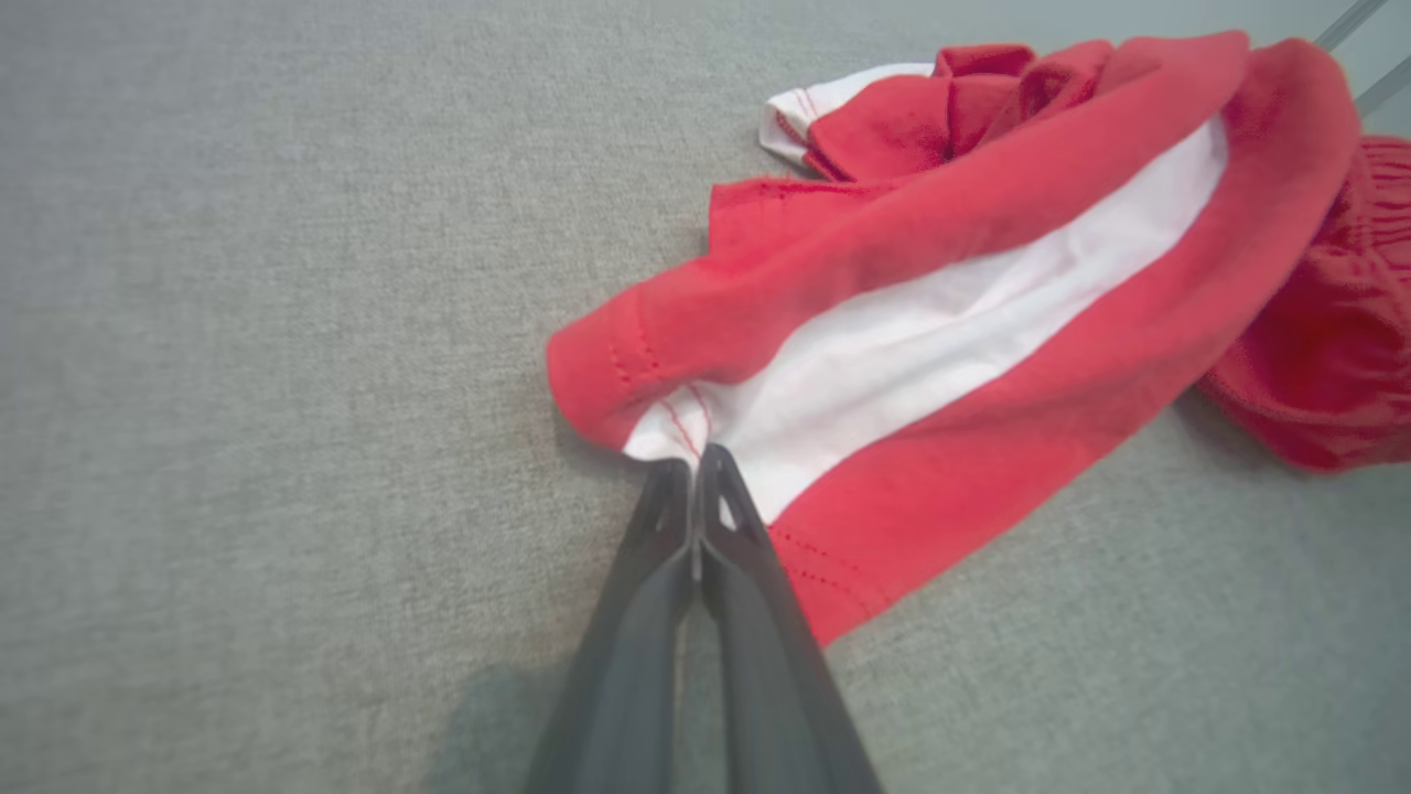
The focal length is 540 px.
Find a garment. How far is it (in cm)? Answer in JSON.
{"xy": [938, 321], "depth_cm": 11.3}
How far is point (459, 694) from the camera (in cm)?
8.3
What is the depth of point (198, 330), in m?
0.097
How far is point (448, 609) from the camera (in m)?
0.088
